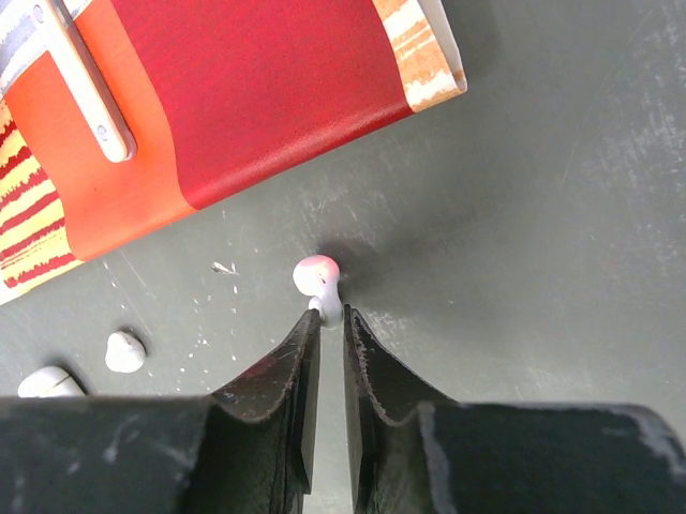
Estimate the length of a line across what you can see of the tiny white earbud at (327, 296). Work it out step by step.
Physical size ~ 2.6 cm
Edge pixels: (307, 257), (340, 322)
Size in pixels = sqrt((340 - 307)**2 + (322 - 257)**2) = 73 px
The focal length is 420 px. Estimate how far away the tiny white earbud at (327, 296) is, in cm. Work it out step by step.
Distance = focal length * physical size / size in pixels = 420 * 2.6 / 73 = 15.0 cm
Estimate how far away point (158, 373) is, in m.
0.24
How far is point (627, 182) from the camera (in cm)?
10.4
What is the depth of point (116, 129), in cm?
16.2
